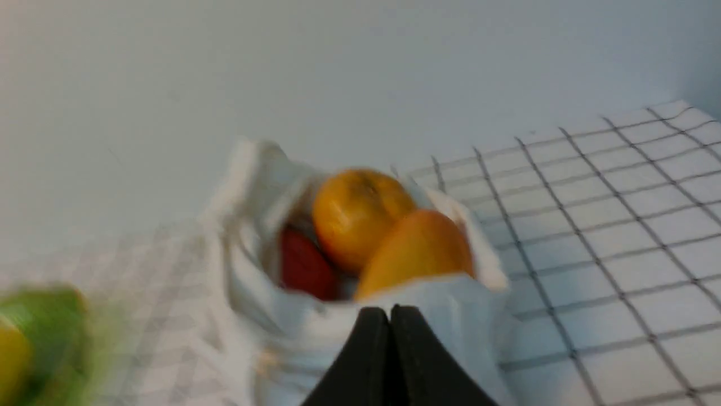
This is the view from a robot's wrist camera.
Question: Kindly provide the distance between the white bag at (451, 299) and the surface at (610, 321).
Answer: Straight line: 12.2 centimeters.

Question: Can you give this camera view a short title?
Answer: Fruit in a Bag

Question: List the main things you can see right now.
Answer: Bag, fruit, gridded surface, wall, dark gripper tip, green and yellow object

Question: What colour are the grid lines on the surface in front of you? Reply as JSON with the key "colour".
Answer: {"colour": "black"}

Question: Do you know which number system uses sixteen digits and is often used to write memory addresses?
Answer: Hexadecimal

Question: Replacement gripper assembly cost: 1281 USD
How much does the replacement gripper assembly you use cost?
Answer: 1281 USD

